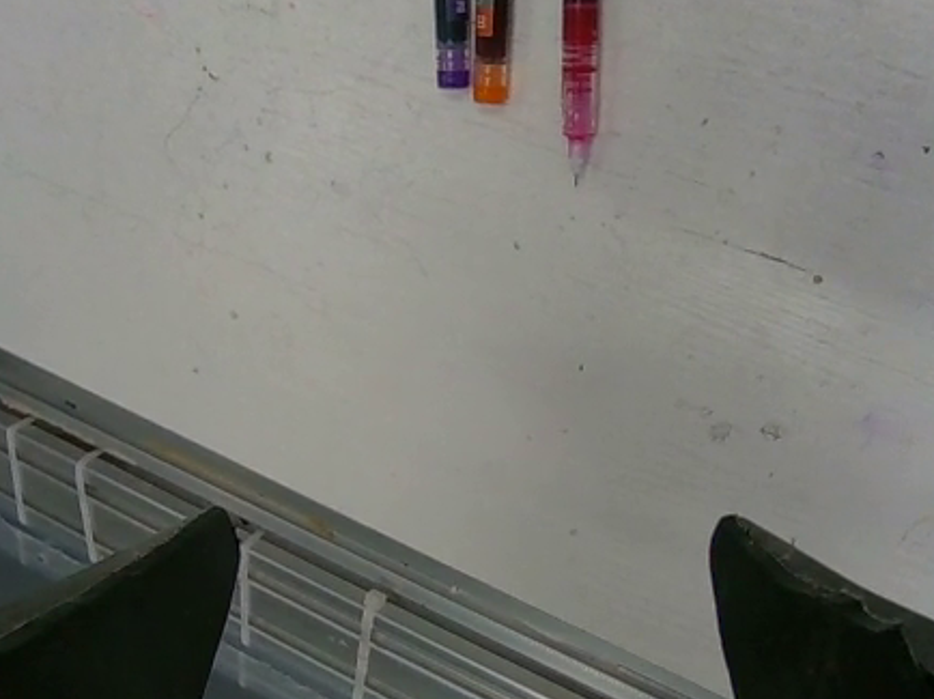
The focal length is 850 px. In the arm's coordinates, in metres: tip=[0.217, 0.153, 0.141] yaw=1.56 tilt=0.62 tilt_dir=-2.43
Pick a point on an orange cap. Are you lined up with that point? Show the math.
Orange cap: at (493, 76)
Going straight down, the gripper lands at: (668, 331)
Error right in the picture ≈ -0.053 m
Error up in the picture ≈ 0.070 m
Picture right, in the arm's axes = (cos(yaw), sin(yaw)) = (cos(1.56), sin(1.56)) = (0.011, 1.000)
Picture up, in the arm's axes = (-sin(yaw), cos(yaw)) = (-1.000, 0.011)
Move = error right × picture right + error up × picture up = -0.053 × (0.011, 1.000) + 0.070 × (-1.000, 0.011) = (-0.071, -0.052) m
Goal = tip + move = (0.217, 0.153) + (-0.071, -0.052) = (0.146, 0.101) m
Distance to move = √((-0.071)² + (-0.052)²) = 0.088 m
Lined up (within 0.02 m)? 0.088 ≥ 0.02, so no
